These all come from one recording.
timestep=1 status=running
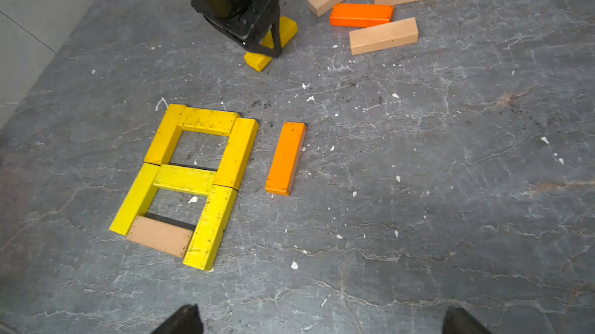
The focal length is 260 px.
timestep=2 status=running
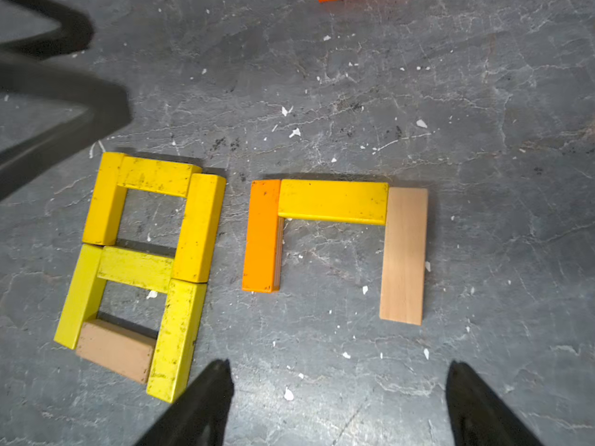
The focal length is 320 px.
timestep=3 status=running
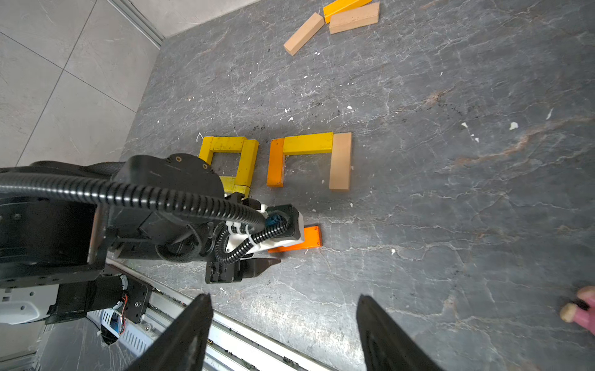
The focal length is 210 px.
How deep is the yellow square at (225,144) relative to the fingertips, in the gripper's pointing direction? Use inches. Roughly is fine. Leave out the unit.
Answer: 15
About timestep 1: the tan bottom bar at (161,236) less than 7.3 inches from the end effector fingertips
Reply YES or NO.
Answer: NO
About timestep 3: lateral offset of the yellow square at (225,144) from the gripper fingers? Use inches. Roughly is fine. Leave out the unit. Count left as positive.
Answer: 5
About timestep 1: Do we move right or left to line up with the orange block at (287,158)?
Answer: left
